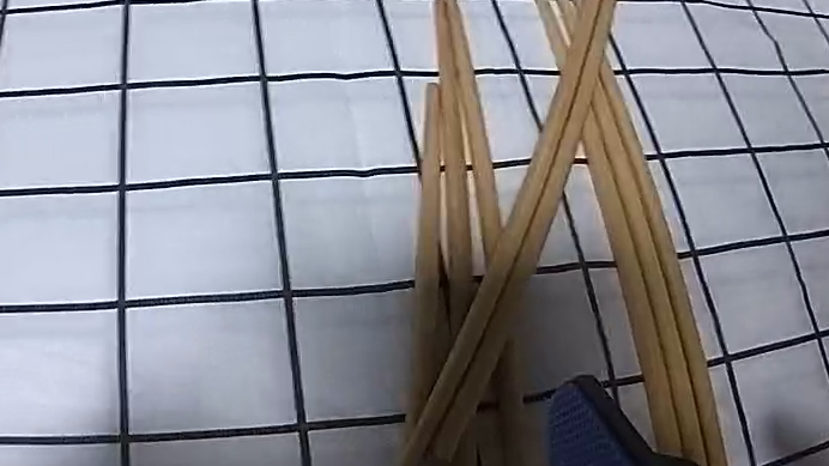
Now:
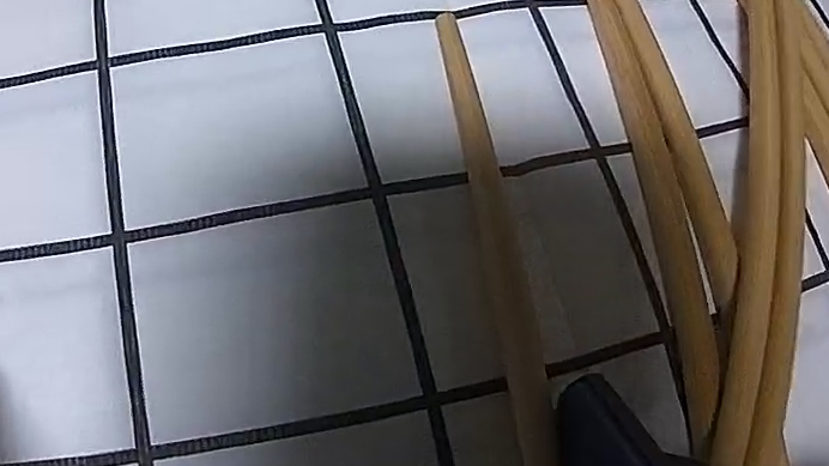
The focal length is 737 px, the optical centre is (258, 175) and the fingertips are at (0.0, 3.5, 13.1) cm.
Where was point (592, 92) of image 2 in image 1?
[425, 134]
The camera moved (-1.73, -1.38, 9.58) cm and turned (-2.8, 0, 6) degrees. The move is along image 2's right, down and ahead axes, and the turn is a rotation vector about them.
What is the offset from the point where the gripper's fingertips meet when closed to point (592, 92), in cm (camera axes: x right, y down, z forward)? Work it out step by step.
In image 1: (425, 134)
Lens distortion: too large to triangulate
Depth ≈ 14.3 cm
Right of the camera ≈ 7.0 cm
Down from the camera ≈ -1.7 cm
From the fingertips = (right, down, depth) − fingertips = (7.0, -1.7, 14.3) − (0.0, 3.5, 13.1) = (7.0, -5.2, 1.2) cm
If I closed now, would that point be between the fingertips? no
